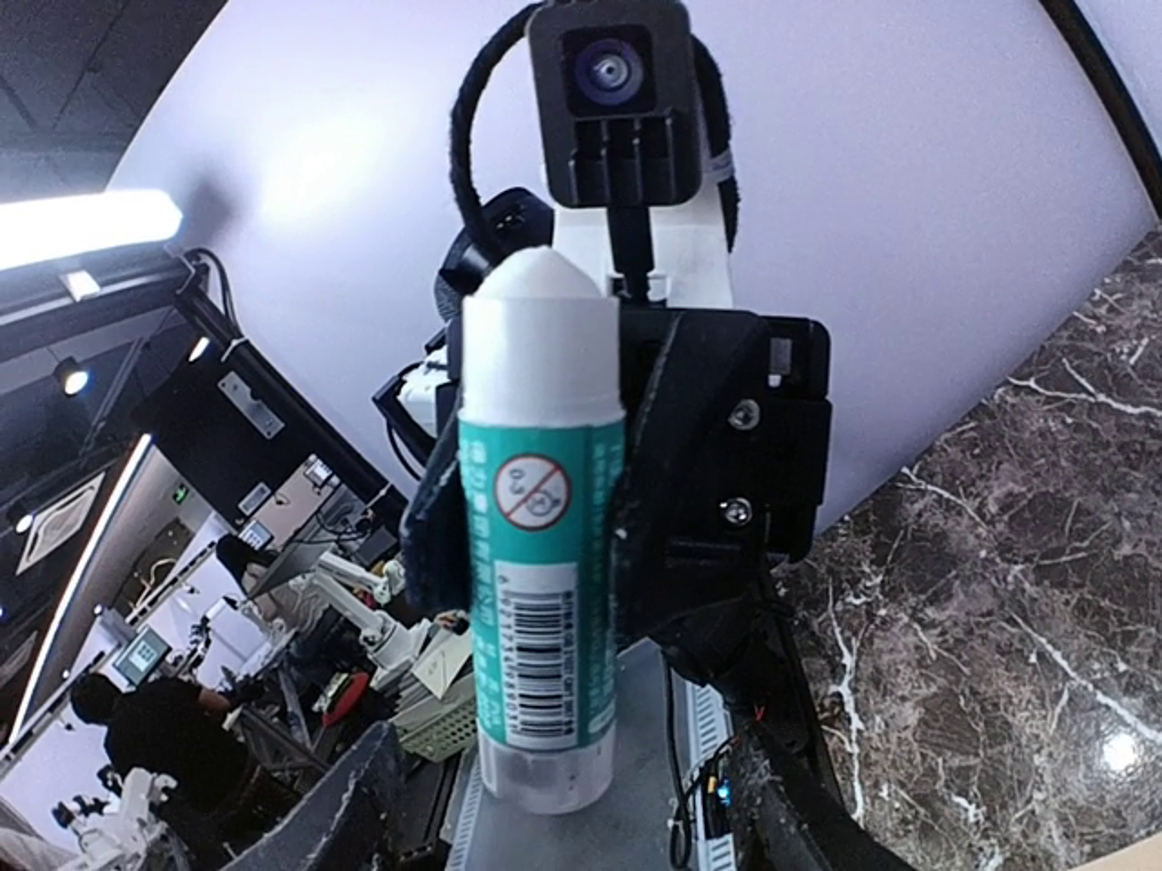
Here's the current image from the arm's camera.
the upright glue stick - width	2 centimetres
